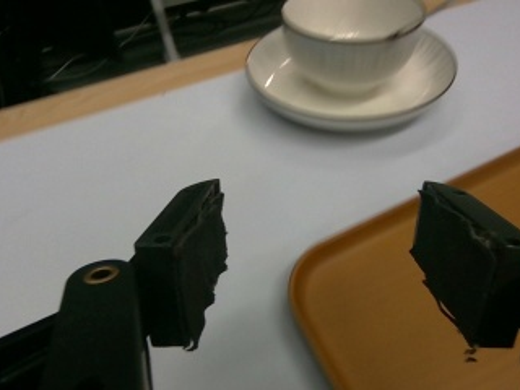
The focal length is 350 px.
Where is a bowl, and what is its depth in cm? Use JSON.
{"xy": [369, 52], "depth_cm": 25.0}
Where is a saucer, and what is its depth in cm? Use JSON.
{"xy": [400, 98], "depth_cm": 30.5}
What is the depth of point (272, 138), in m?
0.293
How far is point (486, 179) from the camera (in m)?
0.244
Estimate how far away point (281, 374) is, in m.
0.173
